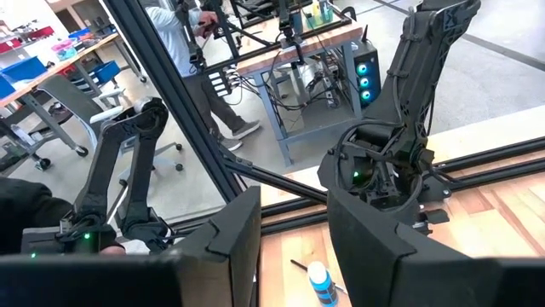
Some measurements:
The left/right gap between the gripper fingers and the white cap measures 6.2 centimetres right.
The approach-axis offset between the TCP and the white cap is 24.7 centimetres.
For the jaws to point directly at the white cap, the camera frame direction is down.
